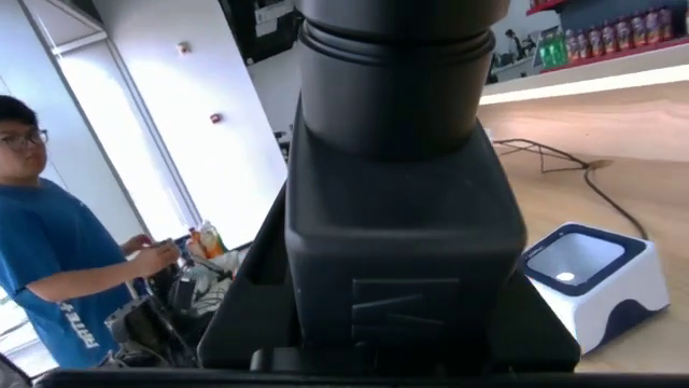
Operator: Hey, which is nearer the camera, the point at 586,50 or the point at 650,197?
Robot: the point at 650,197
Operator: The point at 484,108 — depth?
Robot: 85.4cm
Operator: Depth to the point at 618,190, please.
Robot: 46.6cm
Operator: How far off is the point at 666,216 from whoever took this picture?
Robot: 38.0cm
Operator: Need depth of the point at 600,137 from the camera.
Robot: 58.5cm
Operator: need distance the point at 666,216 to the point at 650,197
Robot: 5.1cm
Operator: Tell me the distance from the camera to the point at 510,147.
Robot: 80.9cm
